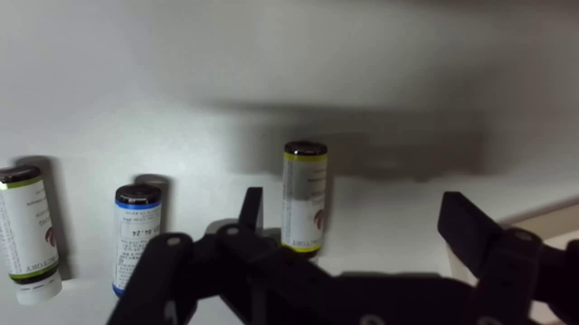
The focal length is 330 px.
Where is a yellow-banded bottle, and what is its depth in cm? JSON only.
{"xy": [304, 199], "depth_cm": 17.4}
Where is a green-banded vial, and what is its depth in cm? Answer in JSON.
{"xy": [27, 225], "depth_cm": 18.1}
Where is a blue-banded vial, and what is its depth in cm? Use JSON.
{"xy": [136, 230], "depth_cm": 18.1}
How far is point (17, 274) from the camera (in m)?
0.184
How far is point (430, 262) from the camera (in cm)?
21.2
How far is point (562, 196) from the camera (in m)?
0.202
